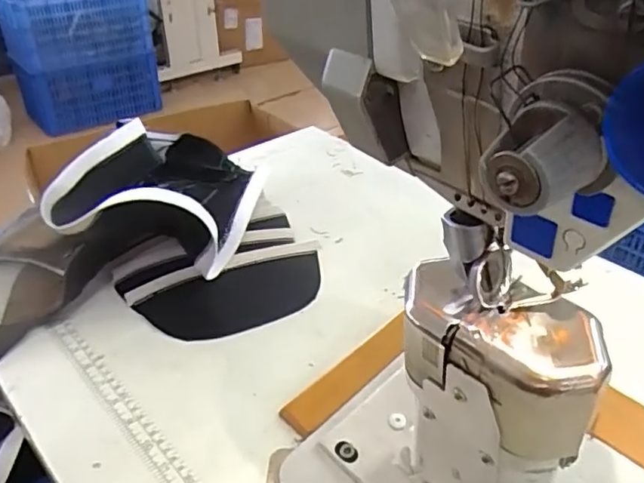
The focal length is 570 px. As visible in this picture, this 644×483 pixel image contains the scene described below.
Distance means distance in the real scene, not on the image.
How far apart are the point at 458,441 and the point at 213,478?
0.615ft

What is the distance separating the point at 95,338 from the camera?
50.4 centimetres

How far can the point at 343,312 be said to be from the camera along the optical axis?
525mm

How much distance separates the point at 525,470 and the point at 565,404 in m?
0.06

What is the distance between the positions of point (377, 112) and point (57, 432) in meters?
0.37

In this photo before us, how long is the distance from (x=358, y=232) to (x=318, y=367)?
0.19 metres

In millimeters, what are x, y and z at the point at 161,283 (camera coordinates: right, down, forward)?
(-153, 40, 546)

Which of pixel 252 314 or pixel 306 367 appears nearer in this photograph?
pixel 306 367

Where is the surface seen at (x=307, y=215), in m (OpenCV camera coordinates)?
(-0.017, -0.031, 0.672)

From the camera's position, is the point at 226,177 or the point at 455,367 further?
the point at 226,177

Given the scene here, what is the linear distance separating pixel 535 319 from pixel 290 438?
0.23 metres

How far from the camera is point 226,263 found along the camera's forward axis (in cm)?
56.3

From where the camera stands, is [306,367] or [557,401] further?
[306,367]

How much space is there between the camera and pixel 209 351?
1.638ft

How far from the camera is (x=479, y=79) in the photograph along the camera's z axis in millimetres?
157

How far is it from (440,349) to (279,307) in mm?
291

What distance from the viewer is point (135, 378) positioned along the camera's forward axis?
476 millimetres

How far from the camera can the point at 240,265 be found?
57.2cm

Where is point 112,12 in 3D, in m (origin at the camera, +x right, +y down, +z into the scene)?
(-0.889, -0.971, 2.427)

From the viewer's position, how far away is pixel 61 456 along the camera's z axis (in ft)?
1.35

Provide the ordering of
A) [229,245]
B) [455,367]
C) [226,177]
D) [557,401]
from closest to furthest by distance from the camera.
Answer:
[557,401]
[455,367]
[229,245]
[226,177]

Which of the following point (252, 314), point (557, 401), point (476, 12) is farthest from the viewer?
point (252, 314)

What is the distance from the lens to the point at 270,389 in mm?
460
